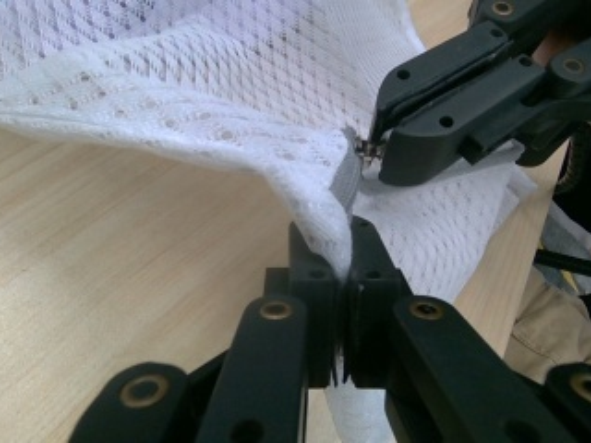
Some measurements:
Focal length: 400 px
Of the spot at (359,331) and the spot at (56,355), the camera is farther from the spot at (56,355).
Going straight from the spot at (375,362) to the spot at (359,331) covers 7 millimeters.
The spot at (89,124) appears at a camera distance of 115 millimeters.
In the depth comparison of the spot at (213,275) and the spot at (13,296), the closer one is the spot at (13,296).
The distance from the camera to the spot at (453,220) is 191 millimeters.
